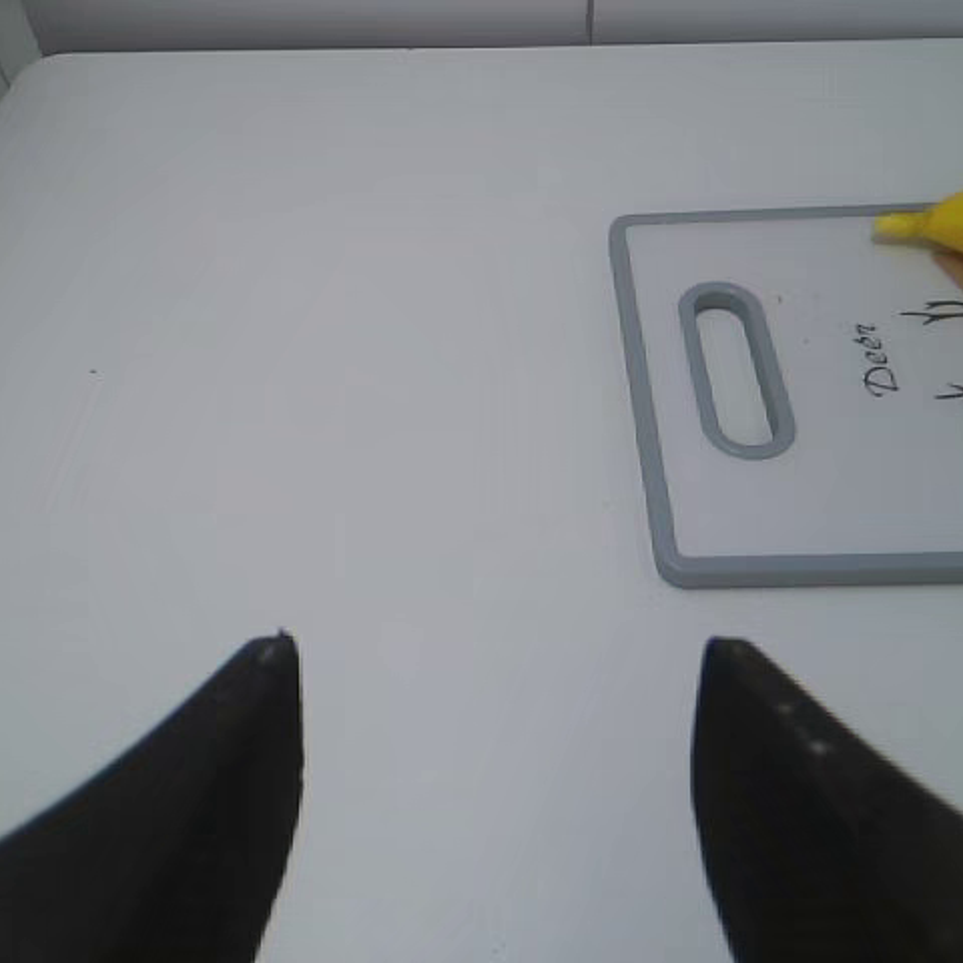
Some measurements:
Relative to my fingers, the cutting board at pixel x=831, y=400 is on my right.
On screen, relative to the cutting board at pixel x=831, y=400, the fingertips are lower.
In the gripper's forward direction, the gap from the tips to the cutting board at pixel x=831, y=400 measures 320 mm.
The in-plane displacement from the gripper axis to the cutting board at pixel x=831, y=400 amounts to 153 mm right and 60 mm down.
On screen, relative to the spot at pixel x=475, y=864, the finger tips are higher.
